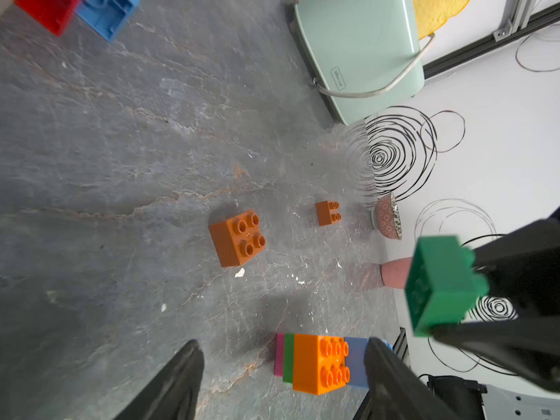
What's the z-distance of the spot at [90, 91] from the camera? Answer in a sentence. The spot at [90, 91] has a depth from the camera of 4.9 inches.
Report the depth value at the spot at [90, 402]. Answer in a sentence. The spot at [90, 402] is at a depth of 3.9 inches.
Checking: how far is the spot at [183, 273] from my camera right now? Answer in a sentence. The estimated depth of the spot at [183, 273] from the camera is 5.8 inches.
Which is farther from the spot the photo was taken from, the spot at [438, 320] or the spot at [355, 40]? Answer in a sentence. Of the spot at [438, 320] and the spot at [355, 40], the one with the larger depth is the spot at [355, 40].
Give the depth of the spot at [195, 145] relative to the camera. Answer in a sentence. Looking through the camera, the spot at [195, 145] is about 6.9 inches away.
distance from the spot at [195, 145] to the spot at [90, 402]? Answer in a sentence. A straight line from the spot at [195, 145] to the spot at [90, 402] would be 5.7 inches long.
